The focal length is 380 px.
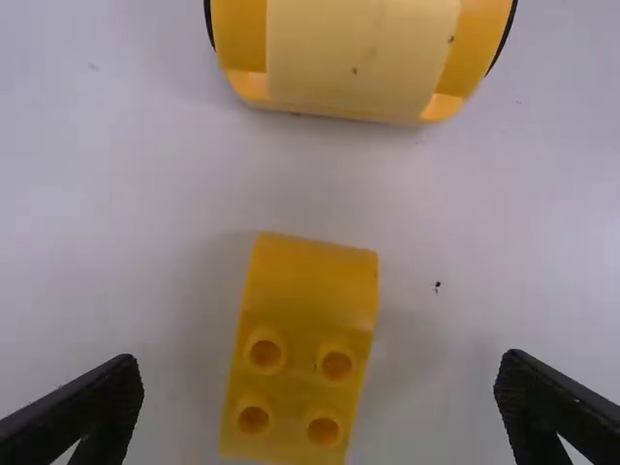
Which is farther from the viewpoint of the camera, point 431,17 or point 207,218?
point 207,218

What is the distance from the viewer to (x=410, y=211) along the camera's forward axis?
104mm

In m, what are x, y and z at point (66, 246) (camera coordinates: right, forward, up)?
(-0.069, 0.103, -0.003)

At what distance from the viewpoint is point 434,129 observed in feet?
0.331

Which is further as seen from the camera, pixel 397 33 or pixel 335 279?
pixel 335 279

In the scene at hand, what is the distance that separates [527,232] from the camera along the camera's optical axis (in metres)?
0.105

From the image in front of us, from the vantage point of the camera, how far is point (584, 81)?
100 mm

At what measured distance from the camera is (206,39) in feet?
0.316

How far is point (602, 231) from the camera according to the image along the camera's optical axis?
106 millimetres

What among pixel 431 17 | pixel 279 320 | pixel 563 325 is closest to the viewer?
pixel 431 17

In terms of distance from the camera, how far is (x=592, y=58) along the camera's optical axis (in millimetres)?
99

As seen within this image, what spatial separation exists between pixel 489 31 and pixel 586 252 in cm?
7.2

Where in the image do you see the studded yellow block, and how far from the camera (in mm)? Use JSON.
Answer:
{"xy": [305, 359], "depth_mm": 85}

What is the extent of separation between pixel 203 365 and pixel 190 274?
27mm

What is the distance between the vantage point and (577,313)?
0.109 meters

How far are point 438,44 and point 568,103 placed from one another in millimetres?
60

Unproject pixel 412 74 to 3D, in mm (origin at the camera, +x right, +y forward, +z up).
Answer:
(17, 68, 29)

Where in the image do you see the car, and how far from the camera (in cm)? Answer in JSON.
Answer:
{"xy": [358, 58], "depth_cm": 6.6}

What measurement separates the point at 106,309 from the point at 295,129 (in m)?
0.073
